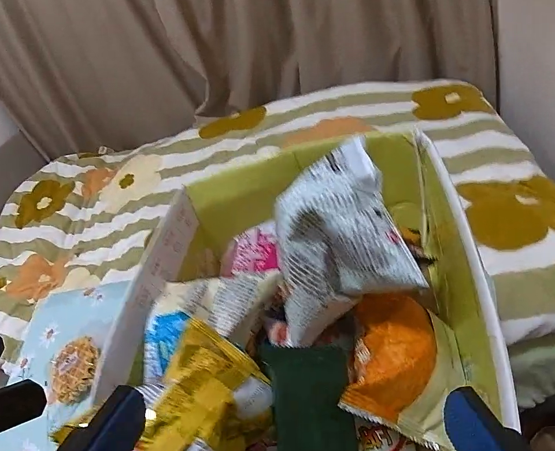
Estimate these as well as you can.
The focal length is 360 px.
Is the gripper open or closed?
Open
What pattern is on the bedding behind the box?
Stripes and large flowers
So how far away from us is the yellow packet located at <200, 416> in this picture (inches)? Tell me briefly.
5.4 in.
How far from the green-lined snack box located at <472, 254> is the spot at pixel <496, 185> (inches)? Tell me briefly.
21.0 in or so.
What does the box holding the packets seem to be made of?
Cardboard
camera to the spot at pixel <485, 88> distance pls
Answer in inches. Answer in a sentence.
That's 43.8 in.
Which of these two is further from the camera: the dark green cracker packet located at <315, 427>, the spot at pixel <496, 185>? Answer in a sentence.
The spot at pixel <496, 185>, it's more distant.
